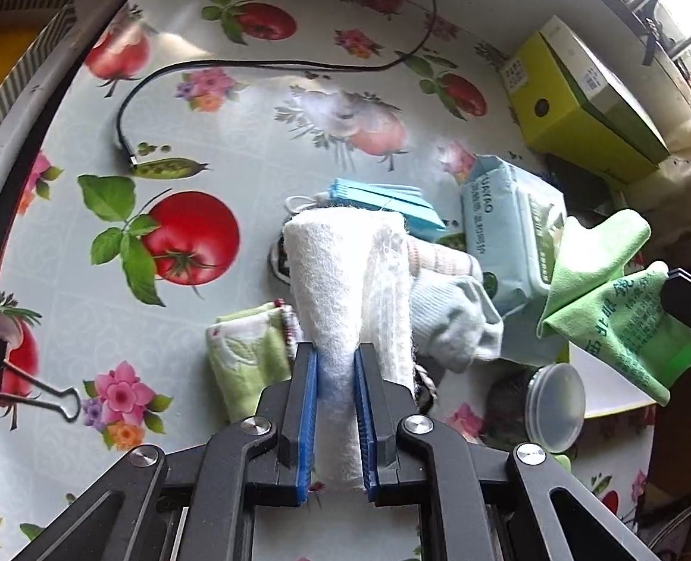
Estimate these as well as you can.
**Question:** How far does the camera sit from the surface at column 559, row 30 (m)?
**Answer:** 0.325 m

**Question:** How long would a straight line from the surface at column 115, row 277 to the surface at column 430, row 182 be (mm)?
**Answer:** 267 mm

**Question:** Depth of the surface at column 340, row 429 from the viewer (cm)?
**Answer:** 11.7 cm

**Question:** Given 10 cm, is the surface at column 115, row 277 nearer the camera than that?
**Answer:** no

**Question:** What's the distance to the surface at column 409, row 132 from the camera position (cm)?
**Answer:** 32.7 cm

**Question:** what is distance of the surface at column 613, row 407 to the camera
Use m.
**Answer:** 0.342 m

